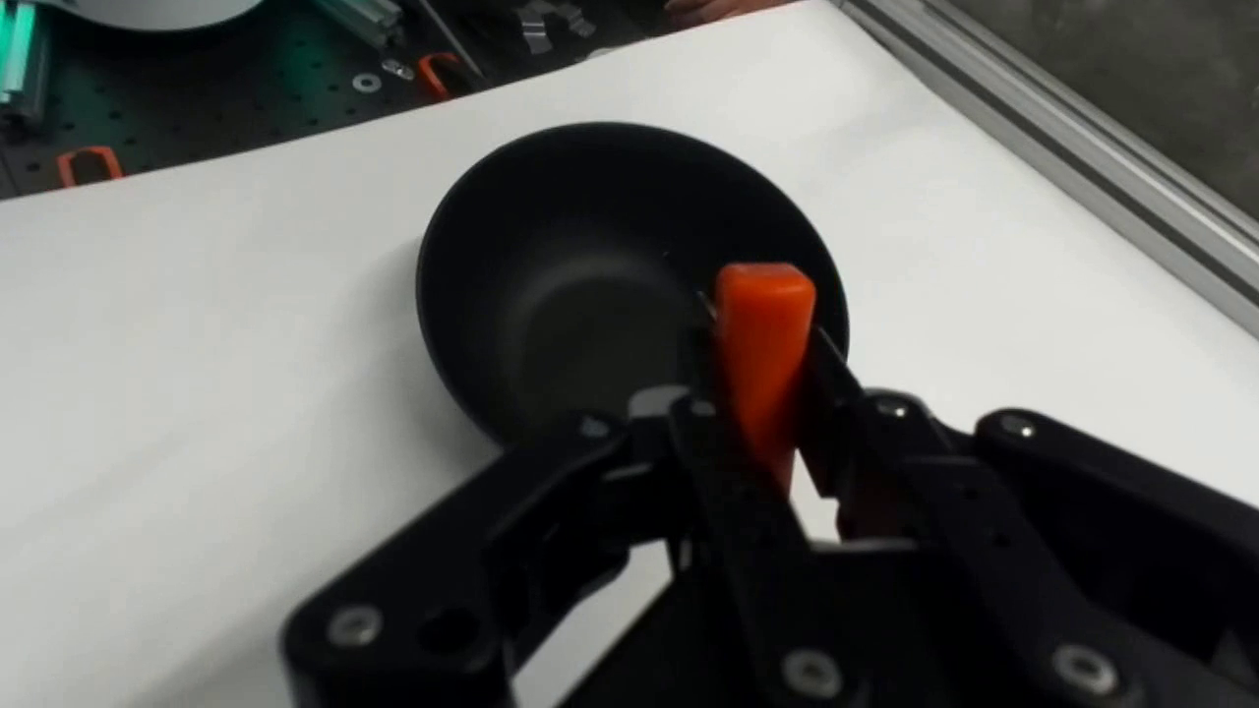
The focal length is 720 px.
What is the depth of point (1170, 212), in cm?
46.9
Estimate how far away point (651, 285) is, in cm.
36.9
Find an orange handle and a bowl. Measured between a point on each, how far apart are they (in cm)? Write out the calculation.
Orange handle: pixel (765, 324), depth ≈ 14.4 cm
Bowl: pixel (589, 344), depth ≈ 34.7 cm
Offset in the image plane ≈ 4.8 cm
Depth offset = 34.7 - 14.4 = 20.3 cm
Total distance = sqrt(offset in the image plane^2 + depth offset^2) = sqrt(4.8^2 + 20.3^2) = 20.9 cm
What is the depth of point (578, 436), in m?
0.118
